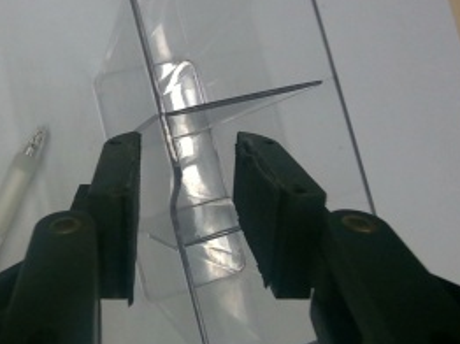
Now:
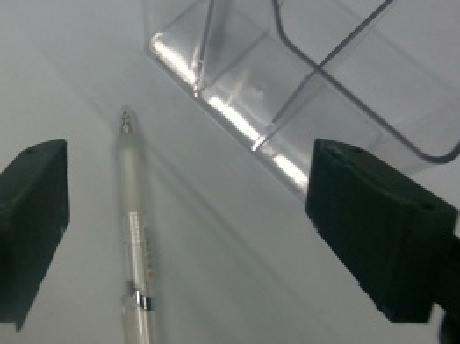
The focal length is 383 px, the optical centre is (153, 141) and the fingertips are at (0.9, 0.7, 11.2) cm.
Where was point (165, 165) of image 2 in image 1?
[49, 198]
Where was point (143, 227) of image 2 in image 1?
out of view
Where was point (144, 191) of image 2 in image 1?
[13, 215]
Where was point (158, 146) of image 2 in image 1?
[51, 178]
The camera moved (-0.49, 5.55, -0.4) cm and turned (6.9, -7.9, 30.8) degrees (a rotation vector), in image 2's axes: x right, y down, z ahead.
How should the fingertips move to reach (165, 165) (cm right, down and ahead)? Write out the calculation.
In image 1: (49, 198)
Lens distortion: small
Without the rotation = (49, 198) rotated by (-6.9, 7.9, -30.8) degrees = (155, 275)
Parallax in y = 275 - 165 = 110 px
Pixels from centre = 275 - 141 = 134 px
Depth = (focal length * move down - pixels from centre * move ahead) / parallax = (383 * 5.55 - 134 * (-0.4)) / 110 = (2125.65 - (-53.6)) / 110 = 2179.25 / 110 = 19.8 cm
Right of the camera = (x - centre x) * depth / focal length = (165 - 153) * 19.8 / 383 = 0.6 cm
Down from the camera = (y - centre y) * depth / focal length = (165 - 141) * 19.8 / 383 = 1.2 cm
Offset = (right, down, depth) - fingertips = (0.6, 1.2, 19.8) - (0.9, 0.7, 11.2) = (-0.3, 0.5, 8.6) cm
Would the fingertips close on that exact spot? no
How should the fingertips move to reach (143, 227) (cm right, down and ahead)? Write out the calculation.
In image 1: out of view, so can't triangulate
Estimated depth ~ 17.9 cm
Right of the camera = (x - centre x) * depth / focal length = (143 - 153) * 17.9 / 383 = -0.5 cm
Down from the camera = (y - centre y) * depth / focal length = (227 - 141) * 17.9 / 383 = 4.0 cm
Offset = (right, down, depth) - fingertips = (-0.5, 4.0, 17.9) - (0.9, 0.7, 11.2) = (-1.4, 3.3, 6.7) cm
Would the fingertips close on that exact spot? no
